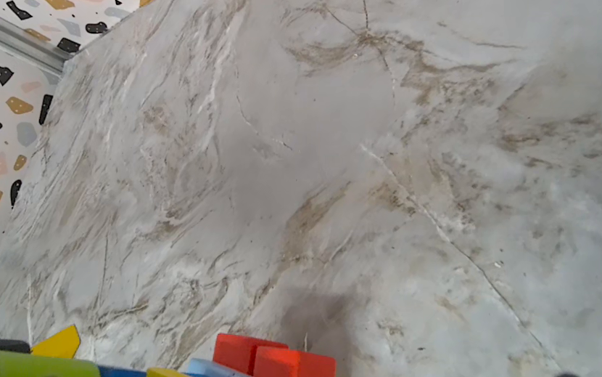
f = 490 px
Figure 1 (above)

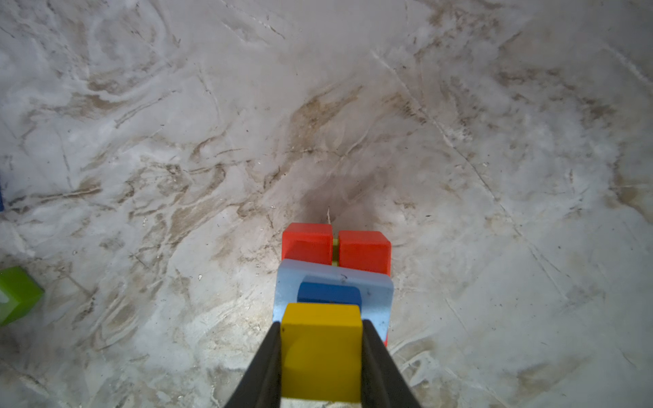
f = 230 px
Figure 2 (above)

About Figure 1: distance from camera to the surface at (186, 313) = 15 inches.
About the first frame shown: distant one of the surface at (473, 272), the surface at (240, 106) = The surface at (240, 106).
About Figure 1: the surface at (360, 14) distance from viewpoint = 14 inches.
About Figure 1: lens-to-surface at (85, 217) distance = 22 inches.
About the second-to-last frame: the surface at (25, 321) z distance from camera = 23 inches.
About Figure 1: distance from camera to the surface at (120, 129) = 23 inches.
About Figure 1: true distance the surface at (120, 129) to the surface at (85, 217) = 4 inches.
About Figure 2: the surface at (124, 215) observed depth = 7 inches.
